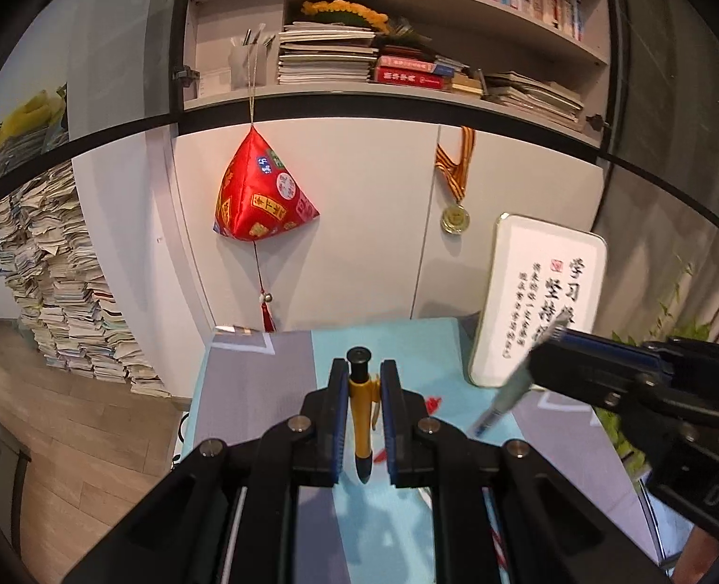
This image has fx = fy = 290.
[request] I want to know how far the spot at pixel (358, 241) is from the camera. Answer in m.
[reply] 0.603 meters or so.
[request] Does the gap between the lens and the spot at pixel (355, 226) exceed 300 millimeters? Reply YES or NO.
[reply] YES
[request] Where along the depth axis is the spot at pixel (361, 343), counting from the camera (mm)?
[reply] It's about 437 millimeters away.
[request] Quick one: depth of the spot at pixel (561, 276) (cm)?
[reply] I'd estimate 32.3 centimeters.
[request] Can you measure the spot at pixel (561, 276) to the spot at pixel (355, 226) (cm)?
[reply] 39.9 centimeters
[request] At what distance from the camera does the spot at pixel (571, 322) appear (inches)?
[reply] Looks like 13.0 inches.
